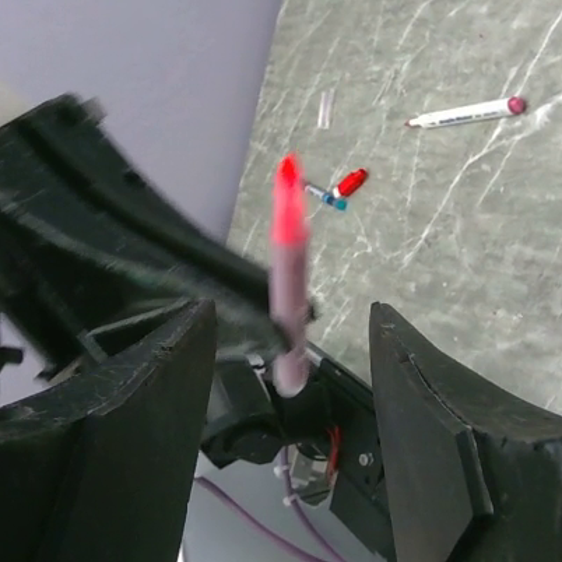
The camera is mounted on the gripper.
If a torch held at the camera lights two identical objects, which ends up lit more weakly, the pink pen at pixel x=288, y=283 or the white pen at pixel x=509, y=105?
the white pen
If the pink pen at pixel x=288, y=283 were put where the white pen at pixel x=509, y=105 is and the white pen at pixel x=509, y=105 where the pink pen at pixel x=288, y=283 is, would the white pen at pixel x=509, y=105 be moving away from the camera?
no
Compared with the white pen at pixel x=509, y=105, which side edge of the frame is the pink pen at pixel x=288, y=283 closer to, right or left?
left
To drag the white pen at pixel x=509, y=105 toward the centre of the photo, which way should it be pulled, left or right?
left
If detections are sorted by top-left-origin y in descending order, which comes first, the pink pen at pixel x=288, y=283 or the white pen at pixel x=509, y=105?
the pink pen
